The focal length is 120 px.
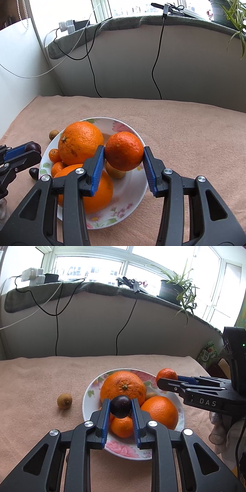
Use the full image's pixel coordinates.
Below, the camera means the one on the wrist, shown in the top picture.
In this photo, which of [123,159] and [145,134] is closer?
[123,159]

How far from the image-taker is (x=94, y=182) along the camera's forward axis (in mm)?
72

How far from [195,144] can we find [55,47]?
566 mm

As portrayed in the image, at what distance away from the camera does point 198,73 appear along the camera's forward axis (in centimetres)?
28.0

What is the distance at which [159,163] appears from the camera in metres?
0.089

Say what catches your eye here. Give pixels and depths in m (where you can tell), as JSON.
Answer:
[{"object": "mandarin", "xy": [124, 150], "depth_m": 0.103}, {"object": "bowl", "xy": [140, 189], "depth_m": 0.116}, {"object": "brownish fruit", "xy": [116, 171]}]

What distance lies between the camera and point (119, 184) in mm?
144

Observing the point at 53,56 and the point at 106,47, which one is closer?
the point at 106,47

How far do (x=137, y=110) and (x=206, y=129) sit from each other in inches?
5.80

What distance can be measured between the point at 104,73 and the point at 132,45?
0.148m

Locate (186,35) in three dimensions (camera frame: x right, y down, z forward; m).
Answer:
(0.173, -0.236, 0.213)

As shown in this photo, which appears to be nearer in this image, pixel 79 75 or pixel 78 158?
pixel 78 158

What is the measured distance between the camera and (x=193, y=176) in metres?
0.133

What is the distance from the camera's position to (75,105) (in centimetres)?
29.8

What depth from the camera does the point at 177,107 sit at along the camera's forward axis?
0.743 feet

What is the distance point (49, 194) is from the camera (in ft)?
0.176

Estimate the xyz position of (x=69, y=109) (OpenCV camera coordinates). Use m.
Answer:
(-0.144, -0.036, 0.291)

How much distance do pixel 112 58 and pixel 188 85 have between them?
26.1cm
